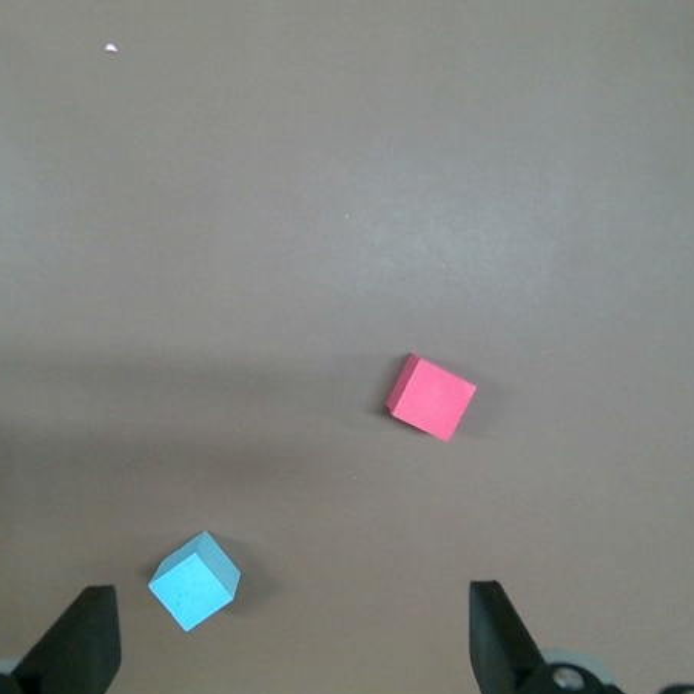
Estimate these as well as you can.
<question>Does the end effector have to travel left to line up with the pink block at column 429, row 400? Return a boolean.</question>
<answer>False</answer>
